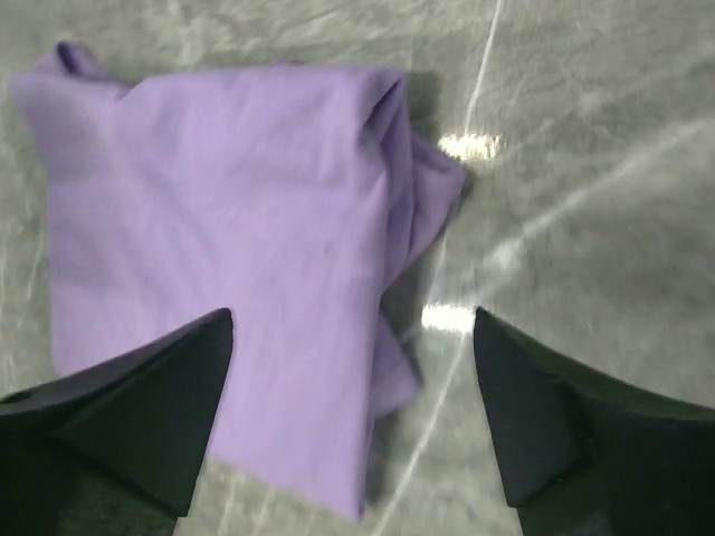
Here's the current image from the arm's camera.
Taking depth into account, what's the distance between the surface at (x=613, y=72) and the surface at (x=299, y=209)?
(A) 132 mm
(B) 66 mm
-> (A)
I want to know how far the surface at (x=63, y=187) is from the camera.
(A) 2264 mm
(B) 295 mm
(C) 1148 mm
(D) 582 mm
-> (B)
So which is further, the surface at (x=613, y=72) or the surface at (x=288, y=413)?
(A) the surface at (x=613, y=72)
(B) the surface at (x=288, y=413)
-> (B)
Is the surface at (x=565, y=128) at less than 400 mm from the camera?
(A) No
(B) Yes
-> (B)
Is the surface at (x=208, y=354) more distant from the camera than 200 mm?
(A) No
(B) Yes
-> (A)
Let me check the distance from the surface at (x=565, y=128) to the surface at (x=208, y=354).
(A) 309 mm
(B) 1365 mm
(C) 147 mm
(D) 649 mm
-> (C)
